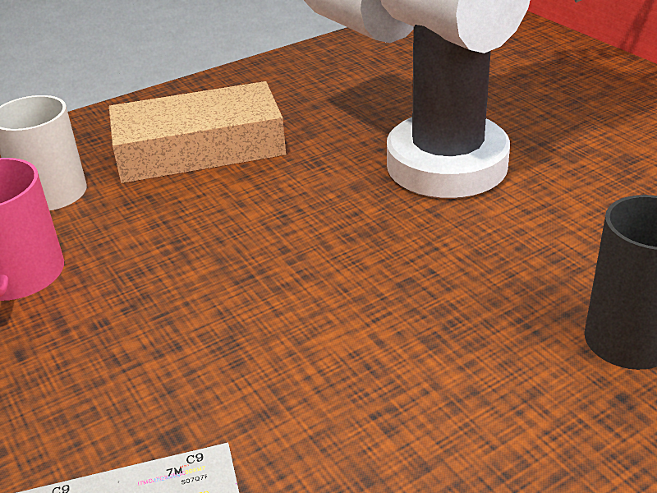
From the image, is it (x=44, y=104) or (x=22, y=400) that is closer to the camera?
(x=22, y=400)

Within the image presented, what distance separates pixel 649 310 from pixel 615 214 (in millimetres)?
72

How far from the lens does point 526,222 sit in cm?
77.9

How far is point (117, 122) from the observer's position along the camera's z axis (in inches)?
34.62

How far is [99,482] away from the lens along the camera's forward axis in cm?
36.2

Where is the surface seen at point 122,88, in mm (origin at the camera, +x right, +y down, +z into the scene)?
(-640, -492, 2605)

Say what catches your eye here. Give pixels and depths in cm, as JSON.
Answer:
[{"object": "box", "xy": [195, 131], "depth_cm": 85.5}]

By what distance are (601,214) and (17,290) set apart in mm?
530

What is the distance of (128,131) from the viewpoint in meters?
0.862

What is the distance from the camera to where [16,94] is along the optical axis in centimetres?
261.0

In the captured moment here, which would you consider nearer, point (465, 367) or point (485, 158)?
point (465, 367)

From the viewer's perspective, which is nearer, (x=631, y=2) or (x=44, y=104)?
(x=44, y=104)

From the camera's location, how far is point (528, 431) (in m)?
0.581

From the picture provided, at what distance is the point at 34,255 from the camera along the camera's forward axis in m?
0.714

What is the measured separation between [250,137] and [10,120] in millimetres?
240

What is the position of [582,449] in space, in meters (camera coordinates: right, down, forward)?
(0.172, 0.137, 0.567)

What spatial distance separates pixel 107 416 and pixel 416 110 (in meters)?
0.406

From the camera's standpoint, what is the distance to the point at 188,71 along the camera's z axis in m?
2.678
